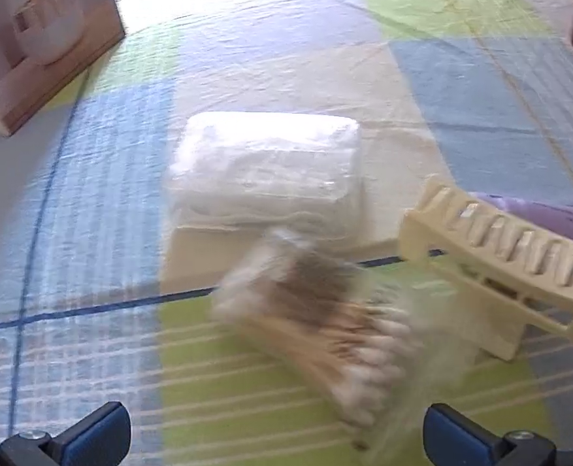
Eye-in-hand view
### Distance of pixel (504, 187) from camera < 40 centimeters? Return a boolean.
true

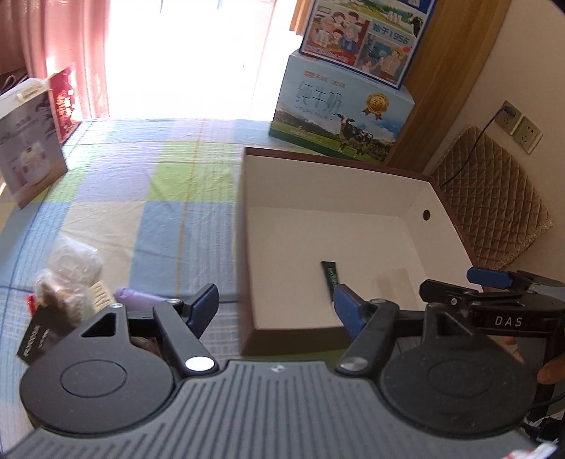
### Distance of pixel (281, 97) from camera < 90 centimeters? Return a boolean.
true

